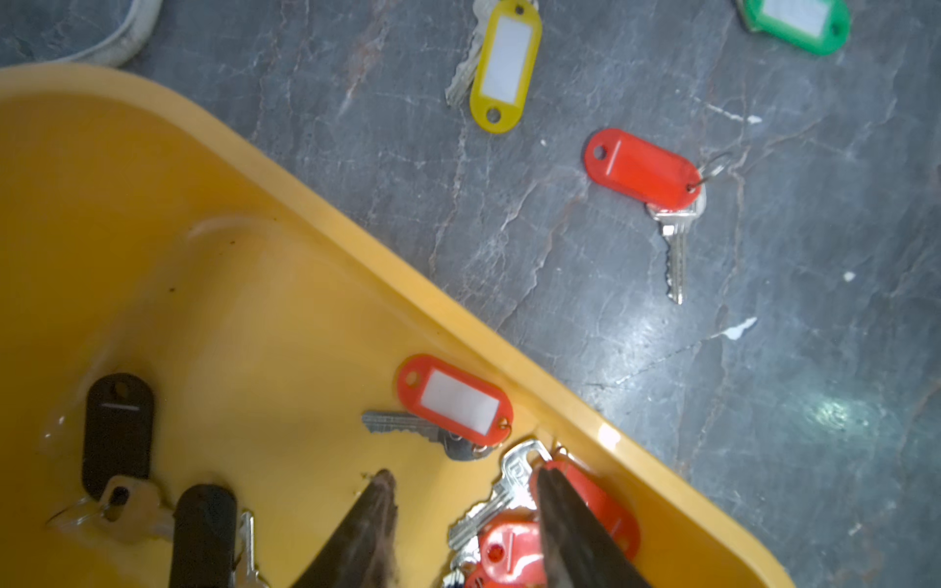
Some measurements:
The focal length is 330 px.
<question>Sweeping the black-tagged key at (119, 403) closer to the red-tagged key at (635, 168): fingers go on which side of the black-tagged key at (119, 403), left or right, in the camera view? Format: JSON</question>
<answer>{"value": "left"}</answer>
<question>Approaching the black-tagged key at (119, 403) to sweep it apart from the red-tagged key at (635, 168): come at it from the right or left, in camera terms? Format: JSON</question>
<answer>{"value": "right"}</answer>
